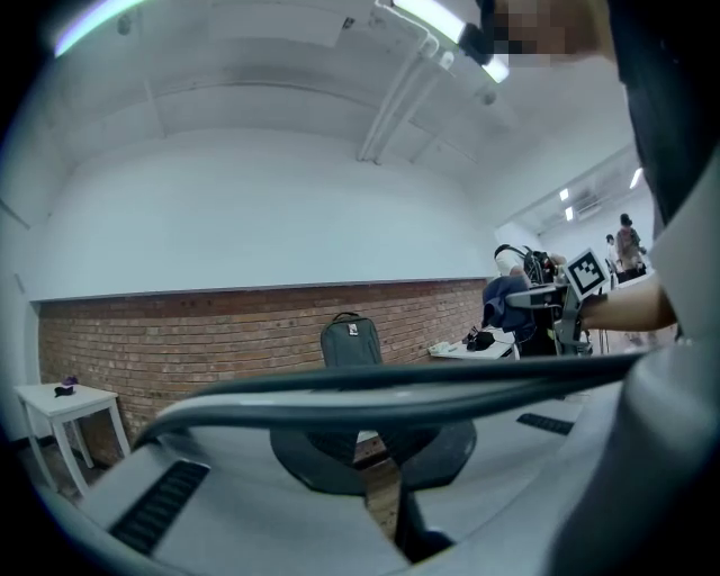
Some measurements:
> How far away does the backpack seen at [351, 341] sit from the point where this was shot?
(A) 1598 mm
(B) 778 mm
B
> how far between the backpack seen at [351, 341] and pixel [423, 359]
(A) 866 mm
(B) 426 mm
A
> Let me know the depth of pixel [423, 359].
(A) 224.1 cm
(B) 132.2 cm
B
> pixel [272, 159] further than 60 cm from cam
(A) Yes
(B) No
A
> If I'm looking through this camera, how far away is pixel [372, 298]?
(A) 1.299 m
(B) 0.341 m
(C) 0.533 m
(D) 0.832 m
A
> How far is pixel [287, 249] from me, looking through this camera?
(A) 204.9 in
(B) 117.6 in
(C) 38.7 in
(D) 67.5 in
C
